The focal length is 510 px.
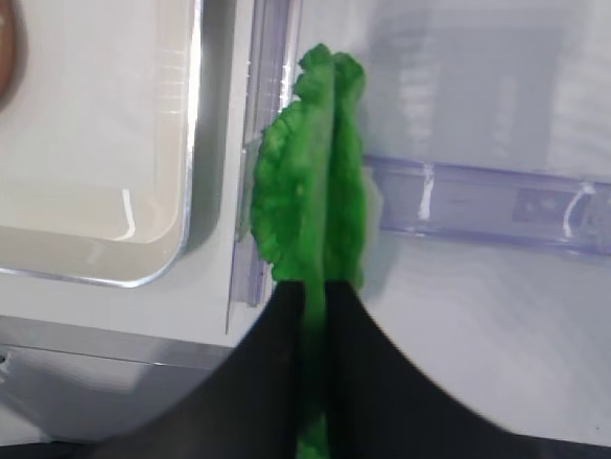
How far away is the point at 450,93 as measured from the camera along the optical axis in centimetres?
21.0

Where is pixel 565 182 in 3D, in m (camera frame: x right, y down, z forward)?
(0.112, -0.020, 0.218)

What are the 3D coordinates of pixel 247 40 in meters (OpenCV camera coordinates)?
(-0.024, -0.079, 0.210)

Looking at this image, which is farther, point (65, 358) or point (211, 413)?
point (65, 358)

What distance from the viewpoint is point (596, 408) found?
251 mm

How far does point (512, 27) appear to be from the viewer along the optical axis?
0.659ft

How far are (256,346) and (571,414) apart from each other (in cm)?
22.7

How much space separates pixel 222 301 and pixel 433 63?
0.145 metres

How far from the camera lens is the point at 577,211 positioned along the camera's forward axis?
0.222 m

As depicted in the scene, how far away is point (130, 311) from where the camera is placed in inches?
9.98

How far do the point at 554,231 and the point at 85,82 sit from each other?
21.3 centimetres

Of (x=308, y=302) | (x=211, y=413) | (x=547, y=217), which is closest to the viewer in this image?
(x=211, y=413)

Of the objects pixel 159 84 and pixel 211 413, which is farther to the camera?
pixel 159 84

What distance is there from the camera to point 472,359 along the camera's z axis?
0.248 metres

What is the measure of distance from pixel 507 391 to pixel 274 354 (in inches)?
8.05

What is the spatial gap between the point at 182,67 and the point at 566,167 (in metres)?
0.168

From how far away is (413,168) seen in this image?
221 mm

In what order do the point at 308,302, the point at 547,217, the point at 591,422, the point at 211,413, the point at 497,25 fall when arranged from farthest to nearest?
the point at 591,422 → the point at 547,217 → the point at 497,25 → the point at 308,302 → the point at 211,413

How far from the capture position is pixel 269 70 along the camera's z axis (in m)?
0.213

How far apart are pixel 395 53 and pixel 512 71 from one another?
0.048 metres

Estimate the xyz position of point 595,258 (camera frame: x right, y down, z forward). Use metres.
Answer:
(0.129, 0.013, 0.228)

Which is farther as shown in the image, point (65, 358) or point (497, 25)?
point (65, 358)

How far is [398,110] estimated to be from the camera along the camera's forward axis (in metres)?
0.214
